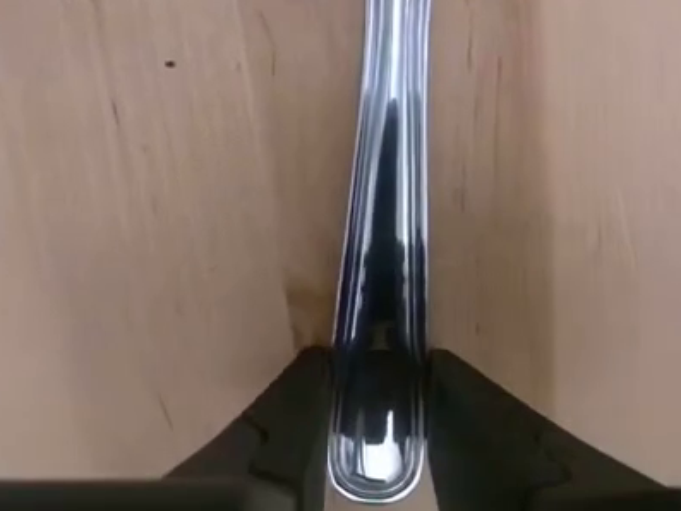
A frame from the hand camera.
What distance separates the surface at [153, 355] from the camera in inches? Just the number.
3.5
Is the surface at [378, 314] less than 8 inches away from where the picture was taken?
Yes.
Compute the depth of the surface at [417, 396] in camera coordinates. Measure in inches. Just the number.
3.6
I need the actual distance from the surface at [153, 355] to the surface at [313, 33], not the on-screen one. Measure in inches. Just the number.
2.2
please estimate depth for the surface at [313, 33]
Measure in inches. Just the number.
3.1
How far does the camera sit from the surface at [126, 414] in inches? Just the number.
3.6
